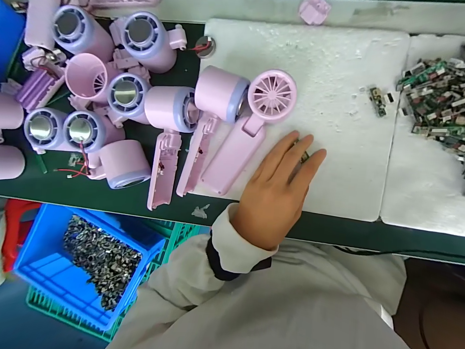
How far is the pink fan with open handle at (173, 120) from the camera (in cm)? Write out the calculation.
Edge pixels: (165, 86), (169, 204)
True size: about 16.3 cm
Apparent size = sqrt((169 - 165)^2 + (204 - 86)^2) = 118 px
Focal length: about 210 px
Depth = focal length * true size / apparent size = 210 * 16.3 / 118 = 29.0 cm
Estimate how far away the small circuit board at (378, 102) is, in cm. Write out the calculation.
Edge pixels: (371, 87), (384, 116)
True size: about 4.1 cm
Apparent size = sqrt((384 - 371)^2 + (116 - 87)^2) = 32 px
Depth = focal length * true size / apparent size = 210 * 4.1 / 32 = 26.9 cm
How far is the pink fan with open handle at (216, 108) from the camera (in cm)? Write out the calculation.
Edge pixels: (223, 69), (181, 196)
True size: about 17.3 cm
Apparent size = sqrt((223 - 181)^2 + (196 - 69)^2) = 134 px
Depth = focal length * true size / apparent size = 210 * 17.3 / 134 = 27.1 cm
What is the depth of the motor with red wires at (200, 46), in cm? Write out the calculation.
Edge pixels: (186, 49), (215, 42)
True size: about 4.2 cm
Apparent size = sqrt((215 - 186)^2 + (49 - 42)^2) = 30 px
Depth = focal length * true size / apparent size = 210 * 4.2 / 30 = 29.4 cm
